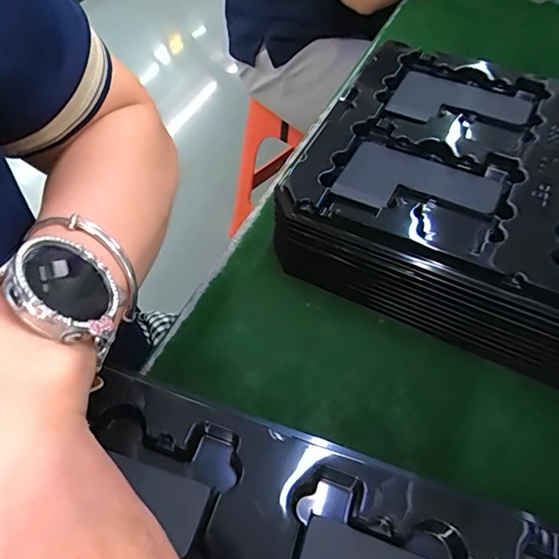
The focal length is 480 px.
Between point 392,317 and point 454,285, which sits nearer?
point 454,285

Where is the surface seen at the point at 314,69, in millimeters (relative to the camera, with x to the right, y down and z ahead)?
(56, -347, 797)

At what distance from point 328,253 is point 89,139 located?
0.518ft

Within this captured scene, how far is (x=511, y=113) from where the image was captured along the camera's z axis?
0.371 meters

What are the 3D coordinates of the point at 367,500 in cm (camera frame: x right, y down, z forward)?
(3.5, 9.0, 19.8)

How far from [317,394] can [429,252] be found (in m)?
0.106

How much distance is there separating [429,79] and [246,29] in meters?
0.565

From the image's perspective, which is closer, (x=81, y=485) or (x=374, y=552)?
(x=81, y=485)

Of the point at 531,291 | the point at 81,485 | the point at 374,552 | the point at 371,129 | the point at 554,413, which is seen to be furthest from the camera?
the point at 371,129

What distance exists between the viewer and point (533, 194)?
0.303 m

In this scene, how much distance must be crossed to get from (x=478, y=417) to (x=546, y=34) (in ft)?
1.793

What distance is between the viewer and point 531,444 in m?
0.285

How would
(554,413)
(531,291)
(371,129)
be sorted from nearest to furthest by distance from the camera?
(531,291), (554,413), (371,129)

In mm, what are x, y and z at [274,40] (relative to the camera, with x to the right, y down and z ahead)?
(-10, -402, 809)

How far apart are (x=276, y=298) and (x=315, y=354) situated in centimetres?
5.0

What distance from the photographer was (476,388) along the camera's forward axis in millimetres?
298

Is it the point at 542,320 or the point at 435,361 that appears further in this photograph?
the point at 435,361

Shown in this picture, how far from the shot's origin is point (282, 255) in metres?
0.341

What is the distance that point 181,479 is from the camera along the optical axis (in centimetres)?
20.4

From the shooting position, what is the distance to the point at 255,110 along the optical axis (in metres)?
0.988

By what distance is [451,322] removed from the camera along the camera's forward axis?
1.005ft

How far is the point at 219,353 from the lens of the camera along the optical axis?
0.304m

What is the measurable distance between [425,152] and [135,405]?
0.815 ft
